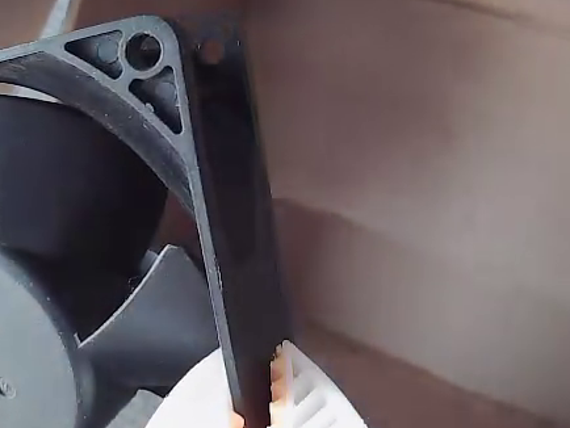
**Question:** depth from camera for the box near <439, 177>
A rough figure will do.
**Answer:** Approximately 24 cm.

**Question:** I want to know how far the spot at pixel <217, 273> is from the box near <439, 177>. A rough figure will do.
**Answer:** Approximately 13 cm.

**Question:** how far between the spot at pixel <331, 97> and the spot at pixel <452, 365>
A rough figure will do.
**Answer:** Approximately 10 cm.

